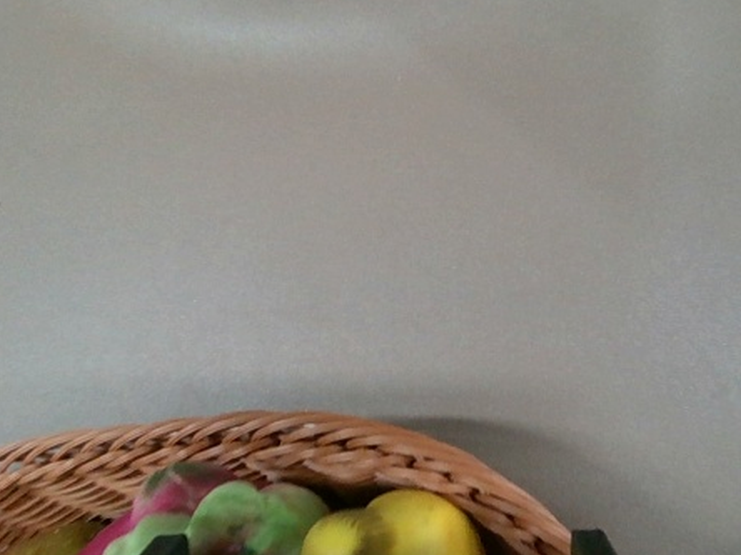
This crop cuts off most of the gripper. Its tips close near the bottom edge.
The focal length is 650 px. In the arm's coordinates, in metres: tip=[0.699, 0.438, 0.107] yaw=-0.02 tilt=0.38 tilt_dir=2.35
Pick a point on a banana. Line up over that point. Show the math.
Banana: at (411, 549)
Going straight down, the gripper lands at: (382, 545)
Error right in the picture ≈ 0.001 m
Error up in the picture ≈ -0.006 m
Picture right, in the arm's axes = (cos(yaw), sin(yaw)) = (cos(-0.02), sin(-0.02)) = (1.000, -0.020)
Picture up, in the arm's axes = (-sin(yaw), cos(yaw)) = (0.020, 1.000)
Move = error right × picture right + error up × picture up = 0.001 × (1.000, -0.020) + (-0.006) × (0.020, 1.000) = (0.001, -0.006) m
Goal = tip + move = (0.699, 0.438) + (0.001, -0.006) = (0.700, 0.432) m
Length of the move = √(0.001² + (-0.006)²) = 0.006 m
Lined up before the move (within 0.02 m)? 0.006 < 0.02, so yes
